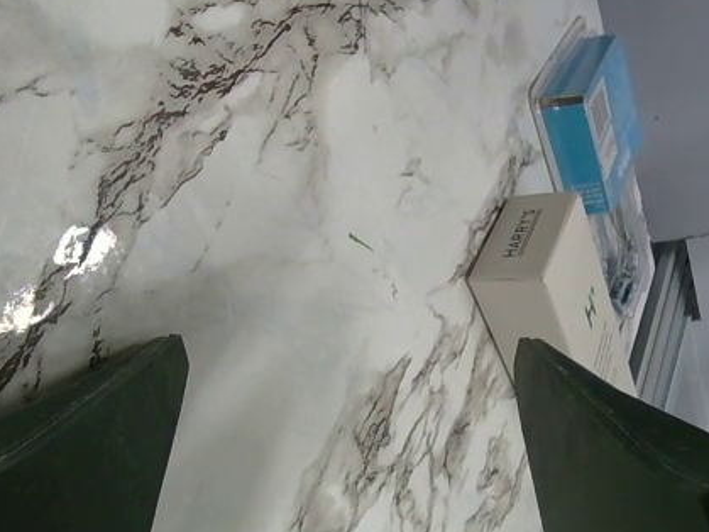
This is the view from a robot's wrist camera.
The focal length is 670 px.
**My fingers vs the blue box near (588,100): how far apart, left to right?**
11.2 cm right

**So how far away from us is the blue box in this picture?**
32.9 cm

